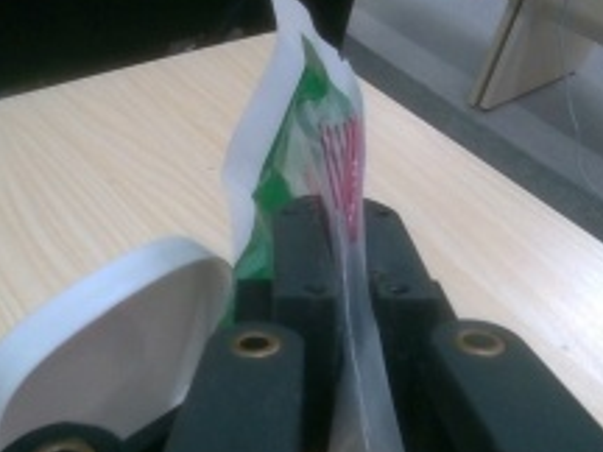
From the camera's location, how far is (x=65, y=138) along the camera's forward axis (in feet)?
1.449

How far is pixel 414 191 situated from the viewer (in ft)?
1.549

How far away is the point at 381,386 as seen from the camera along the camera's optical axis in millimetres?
78

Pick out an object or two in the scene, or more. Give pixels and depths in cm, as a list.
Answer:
- white cup [101, 341]: 13.5 cm

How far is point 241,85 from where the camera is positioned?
53.2 cm

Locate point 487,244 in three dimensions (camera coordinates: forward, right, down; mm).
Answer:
(443, 133, 13)

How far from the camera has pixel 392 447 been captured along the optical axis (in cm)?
7.5

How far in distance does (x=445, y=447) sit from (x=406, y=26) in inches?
92.59

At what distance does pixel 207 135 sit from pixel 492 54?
148.0 centimetres

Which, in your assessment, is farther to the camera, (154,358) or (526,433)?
(154,358)

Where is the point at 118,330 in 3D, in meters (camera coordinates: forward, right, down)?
(0.138, -0.042, 0.024)

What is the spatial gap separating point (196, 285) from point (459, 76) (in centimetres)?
203.2

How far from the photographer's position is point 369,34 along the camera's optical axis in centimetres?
217.0

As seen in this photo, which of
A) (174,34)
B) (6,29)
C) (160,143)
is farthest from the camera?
(174,34)

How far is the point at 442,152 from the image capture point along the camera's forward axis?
0.519m

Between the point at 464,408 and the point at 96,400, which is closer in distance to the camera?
the point at 464,408

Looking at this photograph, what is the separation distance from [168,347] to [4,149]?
32.1 centimetres

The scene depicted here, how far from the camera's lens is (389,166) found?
1.608 ft
